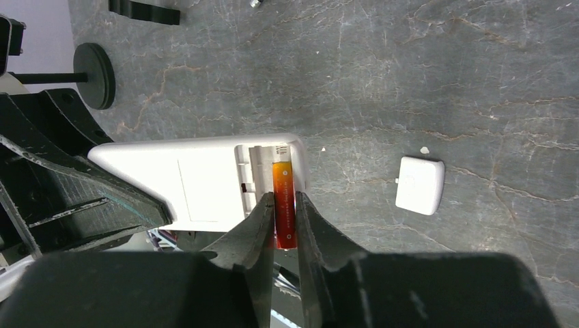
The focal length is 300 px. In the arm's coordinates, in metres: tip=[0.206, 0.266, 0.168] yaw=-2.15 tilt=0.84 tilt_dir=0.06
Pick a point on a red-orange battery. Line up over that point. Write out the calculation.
Red-orange battery: pixel (282, 167)
Where the gripper would land: (380, 148)
Offset right in the image ≈ 0.001 m
Offset up in the image ≈ 0.017 m (as if seen from straight overhead; perspective puts the point's pixel below the landing spot)
Image right, in the arm's axes = (cos(yaw), sin(yaw)) = (cos(-2.15), sin(-2.15)) = (-0.547, -0.837)
Image up, in the arm's axes = (-sin(yaw), cos(yaw)) = (0.837, -0.547)
Move = offset right · image right + offset up · image up = 0.001 · (-0.547, -0.837) + 0.017 · (0.837, -0.547) = (0.014, -0.010) m
New position = tip + move = (0.206, 0.266) + (0.014, -0.010) = (0.220, 0.256) m
Distance to move = √(0.014² + (-0.010)²) = 0.017 m
Lined up before moving (within 0.02 m)? 0.017 < 0.02, so yes
